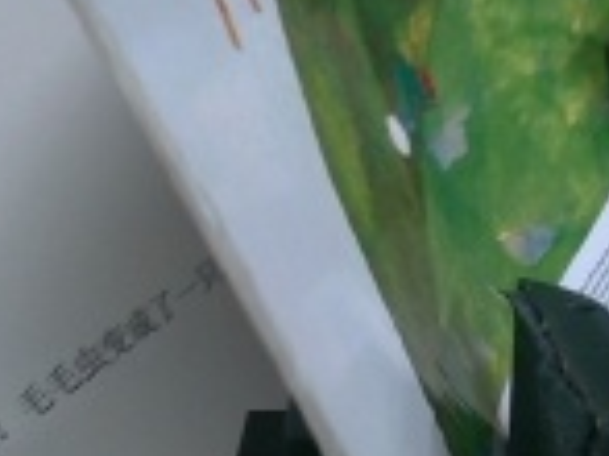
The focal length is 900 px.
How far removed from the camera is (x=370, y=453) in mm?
70

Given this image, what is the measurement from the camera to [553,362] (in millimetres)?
82

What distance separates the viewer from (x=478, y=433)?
92mm

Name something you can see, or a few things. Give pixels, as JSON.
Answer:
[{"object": "book", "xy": [391, 126]}]

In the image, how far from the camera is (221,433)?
0.469 ft

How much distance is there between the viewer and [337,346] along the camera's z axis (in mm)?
72
